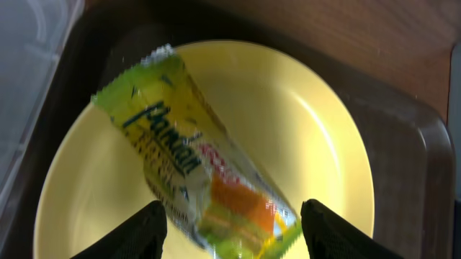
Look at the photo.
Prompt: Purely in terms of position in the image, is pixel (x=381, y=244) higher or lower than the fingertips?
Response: lower

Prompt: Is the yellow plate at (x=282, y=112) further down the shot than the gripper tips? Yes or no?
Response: no

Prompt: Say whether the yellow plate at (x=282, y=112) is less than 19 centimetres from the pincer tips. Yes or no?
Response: yes

